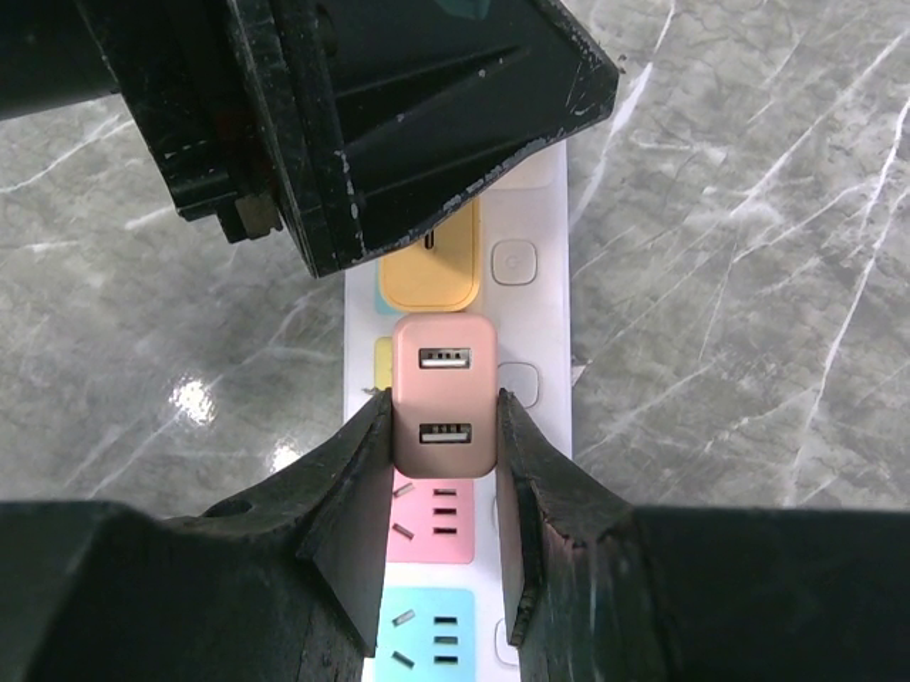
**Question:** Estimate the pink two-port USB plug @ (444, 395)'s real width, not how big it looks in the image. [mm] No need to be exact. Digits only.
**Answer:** 25

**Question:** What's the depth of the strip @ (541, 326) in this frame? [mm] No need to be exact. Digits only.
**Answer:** 178

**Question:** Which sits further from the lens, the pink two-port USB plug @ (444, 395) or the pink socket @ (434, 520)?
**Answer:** pink socket

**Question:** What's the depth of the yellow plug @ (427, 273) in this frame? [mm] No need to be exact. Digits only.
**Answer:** 147

